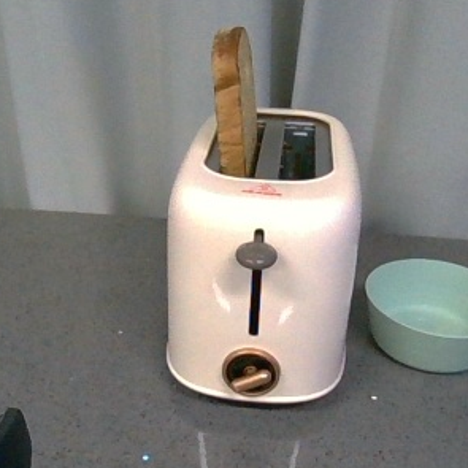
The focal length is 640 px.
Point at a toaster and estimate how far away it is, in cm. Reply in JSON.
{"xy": [260, 245], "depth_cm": 36.5}
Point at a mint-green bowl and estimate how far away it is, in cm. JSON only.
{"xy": [440, 316], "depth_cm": 57.1}
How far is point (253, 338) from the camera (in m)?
0.414
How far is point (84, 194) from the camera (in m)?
0.741
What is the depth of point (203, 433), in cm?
43.9
